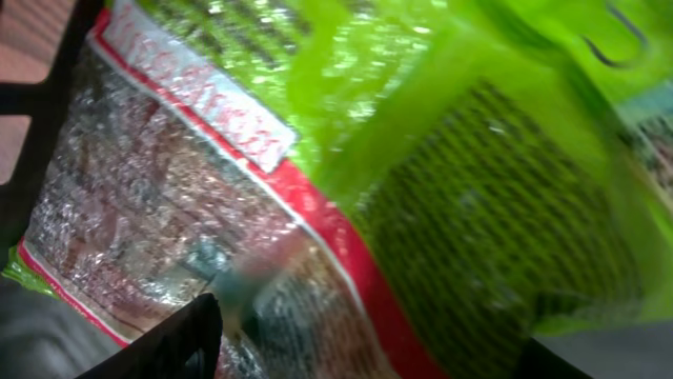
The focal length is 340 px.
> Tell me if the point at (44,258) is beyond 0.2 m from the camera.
nope
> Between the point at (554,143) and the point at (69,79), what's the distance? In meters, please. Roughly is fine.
0.11 m
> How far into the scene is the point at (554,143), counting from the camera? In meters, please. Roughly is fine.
0.07 m
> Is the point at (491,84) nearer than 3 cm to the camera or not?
nope
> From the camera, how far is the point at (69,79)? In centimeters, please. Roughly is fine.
9 cm
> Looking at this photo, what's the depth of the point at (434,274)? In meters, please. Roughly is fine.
0.08 m
